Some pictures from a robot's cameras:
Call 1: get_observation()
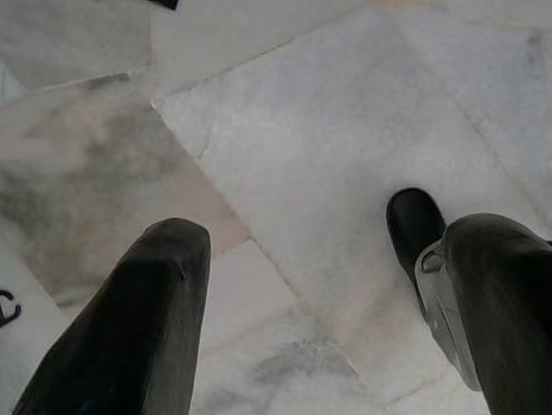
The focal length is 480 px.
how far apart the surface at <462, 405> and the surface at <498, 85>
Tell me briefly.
Approximately 42 cm.
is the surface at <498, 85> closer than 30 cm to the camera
no
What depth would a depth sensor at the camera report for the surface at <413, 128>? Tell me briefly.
The depth is 62 cm.
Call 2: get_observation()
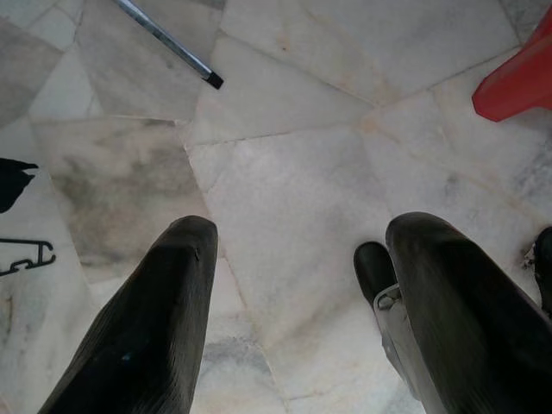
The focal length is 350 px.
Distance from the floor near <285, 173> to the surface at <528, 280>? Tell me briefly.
46 cm or so.
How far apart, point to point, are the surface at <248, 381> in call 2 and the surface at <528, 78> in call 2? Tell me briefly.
Somewhere around 67 cm.
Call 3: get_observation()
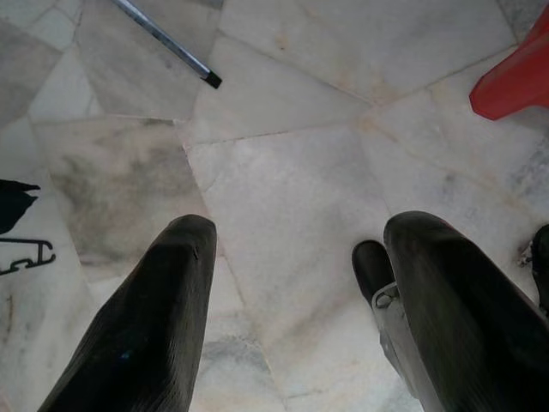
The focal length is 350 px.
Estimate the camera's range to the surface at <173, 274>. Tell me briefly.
It's about 7 cm away.
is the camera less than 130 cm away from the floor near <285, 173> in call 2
yes
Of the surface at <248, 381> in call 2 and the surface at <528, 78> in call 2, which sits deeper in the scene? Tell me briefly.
the surface at <248, 381> in call 2
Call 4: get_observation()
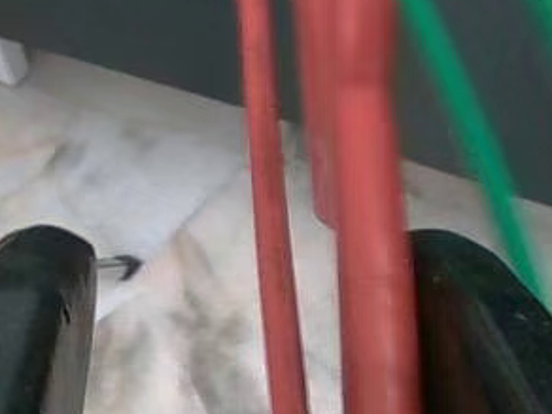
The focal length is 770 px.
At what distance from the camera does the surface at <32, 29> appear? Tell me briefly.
Close to 78 cm.
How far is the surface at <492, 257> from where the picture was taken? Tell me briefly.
Roughly 8 cm.
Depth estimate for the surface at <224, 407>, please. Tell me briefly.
81 cm, roughly.
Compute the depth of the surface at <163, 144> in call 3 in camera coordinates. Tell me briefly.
It's 70 cm away.
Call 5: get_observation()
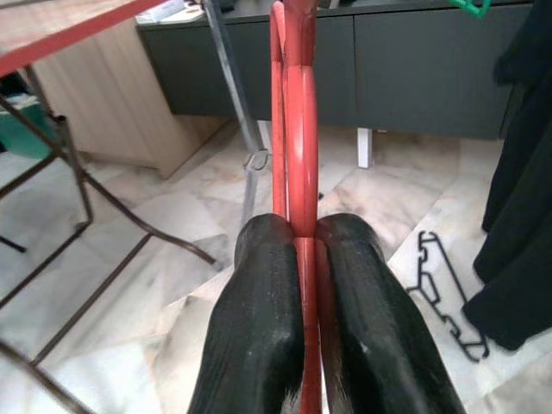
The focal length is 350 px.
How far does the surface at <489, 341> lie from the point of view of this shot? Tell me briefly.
Maybe 75 cm.
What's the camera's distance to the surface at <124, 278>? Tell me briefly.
It's about 107 cm away.
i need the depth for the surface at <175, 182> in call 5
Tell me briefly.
It's about 140 cm away.
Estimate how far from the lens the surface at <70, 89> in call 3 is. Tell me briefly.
The surface at <70, 89> in call 3 sits about 74 cm away.
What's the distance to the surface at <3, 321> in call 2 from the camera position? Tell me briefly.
The camera is 76 cm from the surface at <3, 321> in call 2.
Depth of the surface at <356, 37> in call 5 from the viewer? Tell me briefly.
The depth is 89 cm.
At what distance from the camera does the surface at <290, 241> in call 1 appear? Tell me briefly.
66 cm, roughly.
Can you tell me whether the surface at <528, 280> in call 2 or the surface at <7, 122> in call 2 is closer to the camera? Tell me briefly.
The nearer one is the surface at <528, 280> in call 2.
